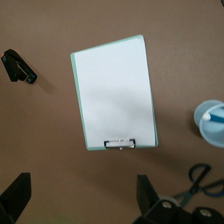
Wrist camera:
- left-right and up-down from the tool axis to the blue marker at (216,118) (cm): right by 30, then up by 1
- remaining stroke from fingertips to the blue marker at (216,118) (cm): 27
